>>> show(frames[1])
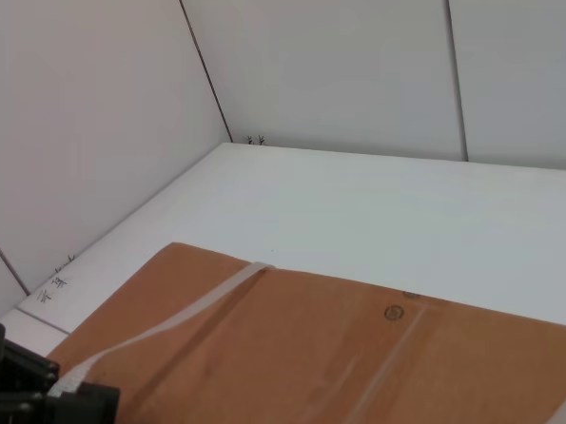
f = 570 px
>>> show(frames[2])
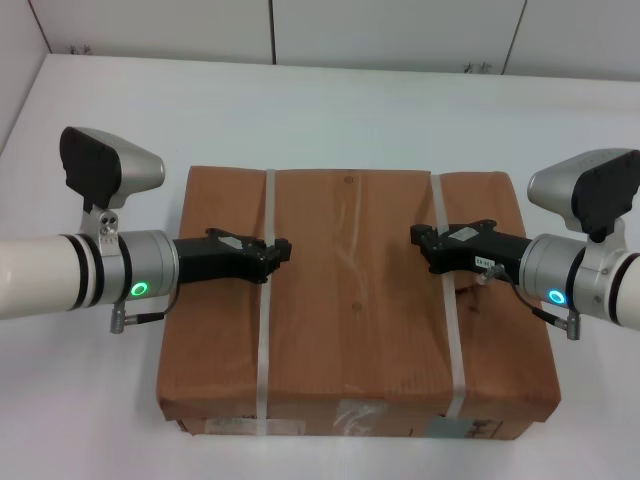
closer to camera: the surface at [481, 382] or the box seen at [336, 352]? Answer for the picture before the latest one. surface at [481, 382]
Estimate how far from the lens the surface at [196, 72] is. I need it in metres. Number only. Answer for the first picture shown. 0.930
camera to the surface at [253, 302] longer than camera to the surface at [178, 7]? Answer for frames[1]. no
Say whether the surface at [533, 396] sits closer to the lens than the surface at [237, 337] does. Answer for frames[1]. yes
